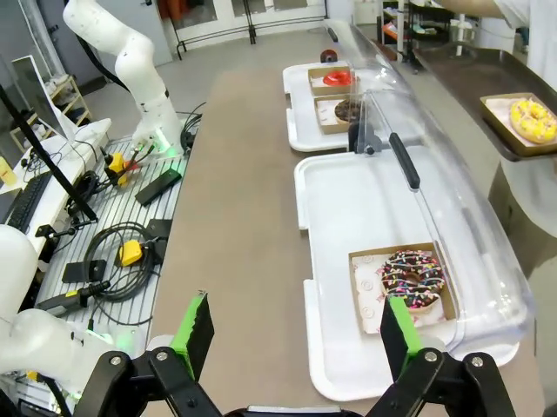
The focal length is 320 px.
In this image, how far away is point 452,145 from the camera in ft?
1.234

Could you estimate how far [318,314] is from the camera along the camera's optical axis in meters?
0.419

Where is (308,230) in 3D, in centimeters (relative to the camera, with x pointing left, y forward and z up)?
(-5.1, 54.7, -2.7)

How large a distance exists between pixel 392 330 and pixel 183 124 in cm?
111.4

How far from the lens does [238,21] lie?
12.257 feet

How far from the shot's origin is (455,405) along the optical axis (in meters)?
0.082

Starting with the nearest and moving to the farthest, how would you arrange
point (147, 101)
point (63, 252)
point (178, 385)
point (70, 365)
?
point (178, 385)
point (70, 365)
point (63, 252)
point (147, 101)

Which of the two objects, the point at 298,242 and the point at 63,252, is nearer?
the point at 298,242

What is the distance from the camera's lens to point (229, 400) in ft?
1.243

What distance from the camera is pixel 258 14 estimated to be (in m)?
3.685

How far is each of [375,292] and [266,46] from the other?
3.774 meters

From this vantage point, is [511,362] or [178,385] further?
[511,362]

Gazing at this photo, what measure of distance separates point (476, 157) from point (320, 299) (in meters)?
1.913

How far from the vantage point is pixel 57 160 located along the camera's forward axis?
3.386 ft

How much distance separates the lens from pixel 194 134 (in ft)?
3.416

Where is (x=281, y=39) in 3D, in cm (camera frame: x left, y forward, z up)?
(-2.8, 361.6, 225.2)

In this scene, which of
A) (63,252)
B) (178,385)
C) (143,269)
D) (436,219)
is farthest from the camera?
(63,252)

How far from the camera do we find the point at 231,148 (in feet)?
2.447

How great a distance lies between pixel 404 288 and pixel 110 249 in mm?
740

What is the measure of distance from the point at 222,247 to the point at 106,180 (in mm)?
630

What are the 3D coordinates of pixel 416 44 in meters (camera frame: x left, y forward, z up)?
(-1.396, 2.678, 1.737)

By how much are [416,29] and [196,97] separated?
2.251 m

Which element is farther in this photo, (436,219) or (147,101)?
(147,101)
